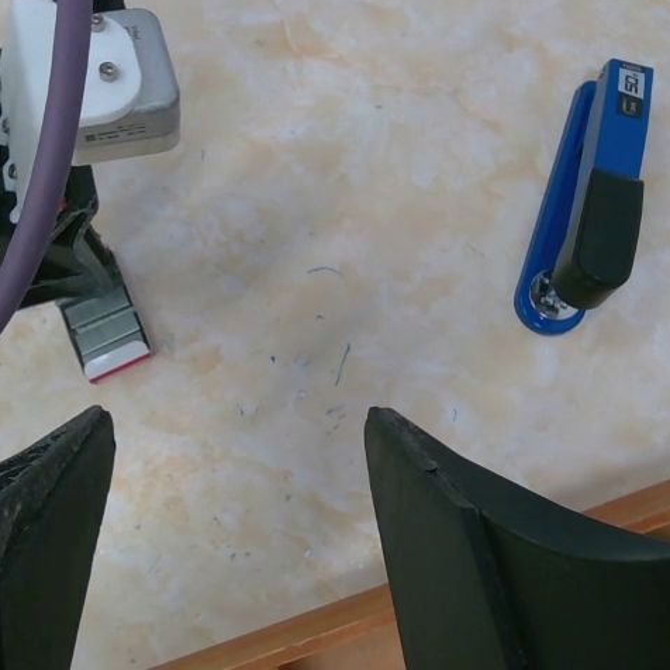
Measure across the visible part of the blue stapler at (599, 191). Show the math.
Real size ≈ 14.9 cm
Edge pixels: (557, 334), (637, 65)
Size in pixels = √((637 − 557)² + (334 − 65)²) = 281 px
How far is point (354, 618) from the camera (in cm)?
27.5
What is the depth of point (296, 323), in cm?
34.7
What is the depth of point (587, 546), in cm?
6.5
